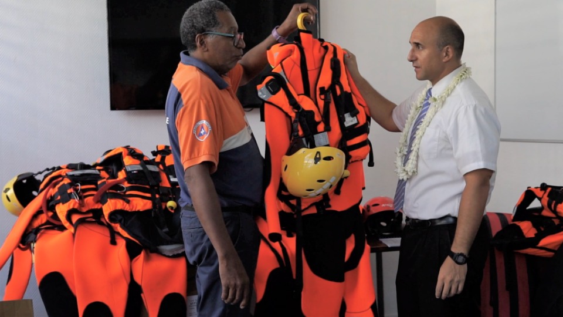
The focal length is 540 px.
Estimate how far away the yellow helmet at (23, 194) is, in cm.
256.6
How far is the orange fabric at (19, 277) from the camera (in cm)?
237.5
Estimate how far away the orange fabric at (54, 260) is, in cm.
230.7
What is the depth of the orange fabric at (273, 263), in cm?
234.2
